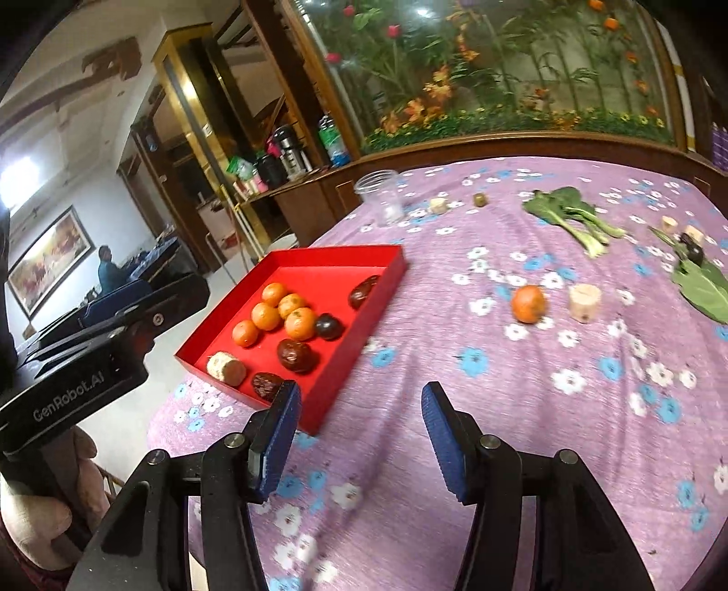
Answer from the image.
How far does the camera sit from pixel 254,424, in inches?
Estimated at 3.4 in.
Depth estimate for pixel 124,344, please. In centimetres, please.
Around 6.5 cm.
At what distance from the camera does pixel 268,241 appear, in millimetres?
It's roughly 2156 mm from the lens.
